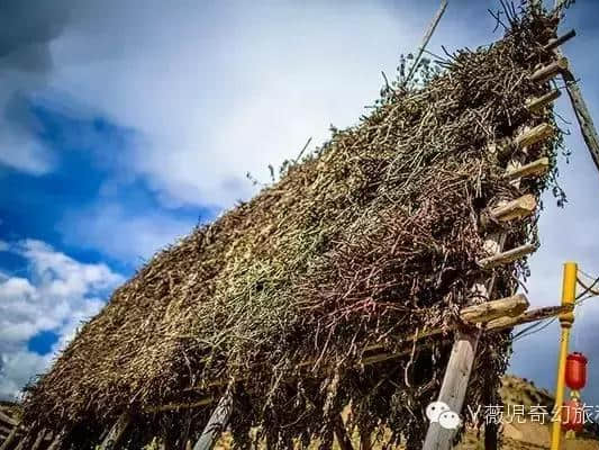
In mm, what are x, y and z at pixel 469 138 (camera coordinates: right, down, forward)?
(1318, -667, 3839)

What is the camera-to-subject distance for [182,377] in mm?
5004

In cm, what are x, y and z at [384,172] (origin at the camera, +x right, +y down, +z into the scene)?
(75, -46, 436)

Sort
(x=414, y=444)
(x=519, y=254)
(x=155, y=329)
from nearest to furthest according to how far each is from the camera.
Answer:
1. (x=519, y=254)
2. (x=414, y=444)
3. (x=155, y=329)

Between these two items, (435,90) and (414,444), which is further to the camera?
(435,90)

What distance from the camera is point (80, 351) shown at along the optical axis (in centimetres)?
829

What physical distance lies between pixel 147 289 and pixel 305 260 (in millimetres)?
4590

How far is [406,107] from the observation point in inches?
188

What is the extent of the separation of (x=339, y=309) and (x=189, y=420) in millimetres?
2947

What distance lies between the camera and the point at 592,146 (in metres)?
3.73

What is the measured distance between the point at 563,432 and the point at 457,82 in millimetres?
2816

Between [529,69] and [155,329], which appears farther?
[155,329]

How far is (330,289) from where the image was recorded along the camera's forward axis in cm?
362

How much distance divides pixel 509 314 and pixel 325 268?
1.50 meters

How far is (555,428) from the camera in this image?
2.91 metres

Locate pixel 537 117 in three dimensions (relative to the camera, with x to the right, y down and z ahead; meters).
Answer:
(1.87, -0.84, 3.87)

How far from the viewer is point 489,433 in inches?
136

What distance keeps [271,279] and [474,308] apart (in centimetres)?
224

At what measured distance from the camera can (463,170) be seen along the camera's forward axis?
11.6 feet

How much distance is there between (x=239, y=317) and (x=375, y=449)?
7.51m

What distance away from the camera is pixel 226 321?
4873 millimetres

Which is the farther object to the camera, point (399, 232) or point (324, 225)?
point (324, 225)

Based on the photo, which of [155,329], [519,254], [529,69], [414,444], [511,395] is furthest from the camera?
[511,395]
